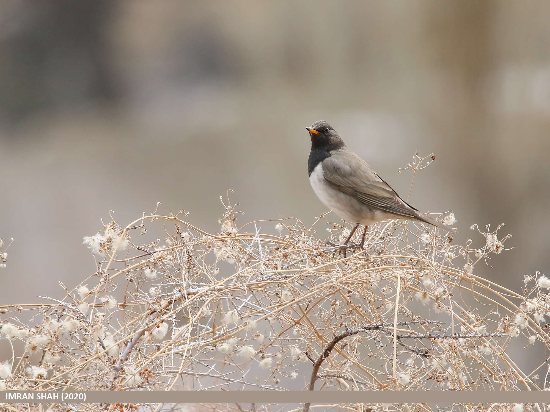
Input: How far back from the lens is the bird at x=353, y=186, in cm? Roughly is fine. Just the number.
Output: 79
